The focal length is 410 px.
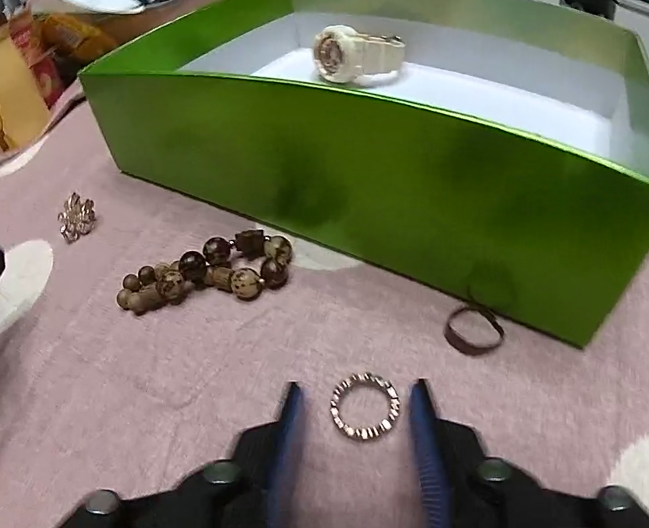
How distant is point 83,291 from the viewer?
177 millimetres

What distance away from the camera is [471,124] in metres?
0.10

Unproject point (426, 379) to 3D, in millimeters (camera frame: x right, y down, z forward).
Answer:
(31, 35, 120)

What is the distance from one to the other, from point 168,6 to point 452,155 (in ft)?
1.29

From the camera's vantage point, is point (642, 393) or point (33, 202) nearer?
point (642, 393)

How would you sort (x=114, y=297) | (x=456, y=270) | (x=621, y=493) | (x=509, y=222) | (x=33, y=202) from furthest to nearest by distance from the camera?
(x=33, y=202), (x=114, y=297), (x=456, y=270), (x=509, y=222), (x=621, y=493)

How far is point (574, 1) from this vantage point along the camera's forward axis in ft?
4.03

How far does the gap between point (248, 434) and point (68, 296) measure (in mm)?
138

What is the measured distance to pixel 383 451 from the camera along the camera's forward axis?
4.60 inches

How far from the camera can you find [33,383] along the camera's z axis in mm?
145

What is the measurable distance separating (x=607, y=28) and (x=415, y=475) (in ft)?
0.91

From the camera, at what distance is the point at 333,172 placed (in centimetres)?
13.9

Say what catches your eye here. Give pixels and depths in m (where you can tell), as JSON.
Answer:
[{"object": "green box", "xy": [397, 173], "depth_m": 0.124}, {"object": "cream watch", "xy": [351, 51], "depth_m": 0.251}, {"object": "dark band", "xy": [472, 329]}, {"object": "pink dotted cloth", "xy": [98, 423], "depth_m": 0.131}, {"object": "sparkly silver ring", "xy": [363, 407]}]

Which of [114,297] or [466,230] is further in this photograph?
[114,297]

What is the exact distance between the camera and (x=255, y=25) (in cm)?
28.9

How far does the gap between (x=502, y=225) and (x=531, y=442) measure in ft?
0.23

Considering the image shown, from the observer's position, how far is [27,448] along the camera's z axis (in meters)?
0.12

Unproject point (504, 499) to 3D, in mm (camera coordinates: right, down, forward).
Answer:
(34, 45, 64)
